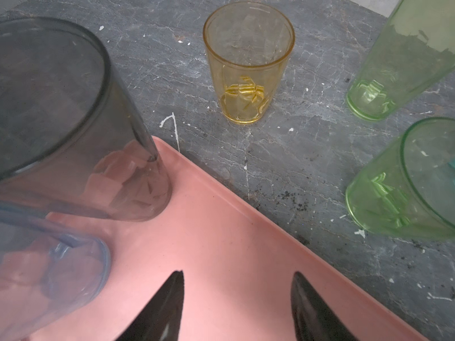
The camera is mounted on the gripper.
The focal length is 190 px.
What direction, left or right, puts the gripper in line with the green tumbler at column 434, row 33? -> right
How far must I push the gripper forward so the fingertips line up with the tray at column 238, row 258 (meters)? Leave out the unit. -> 0.068
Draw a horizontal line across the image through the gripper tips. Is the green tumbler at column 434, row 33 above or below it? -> Above.
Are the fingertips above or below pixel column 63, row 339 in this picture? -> Above.
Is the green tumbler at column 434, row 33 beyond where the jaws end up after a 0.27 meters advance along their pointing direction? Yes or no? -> No.
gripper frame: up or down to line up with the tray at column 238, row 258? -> down
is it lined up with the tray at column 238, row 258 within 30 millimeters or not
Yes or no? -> No.
